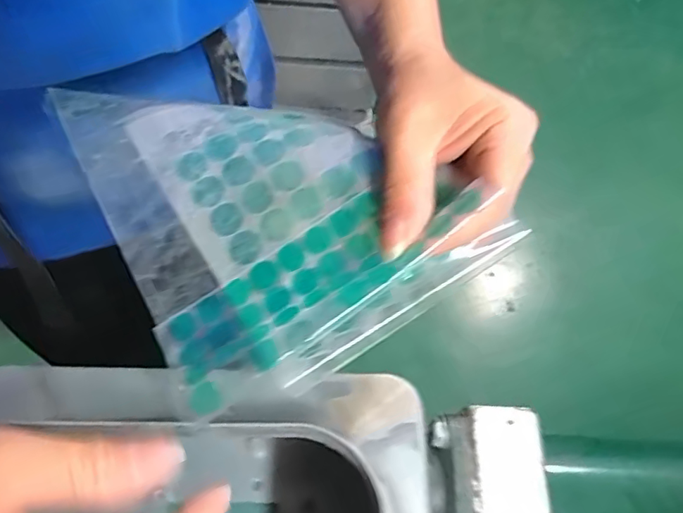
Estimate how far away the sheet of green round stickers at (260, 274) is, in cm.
22.8
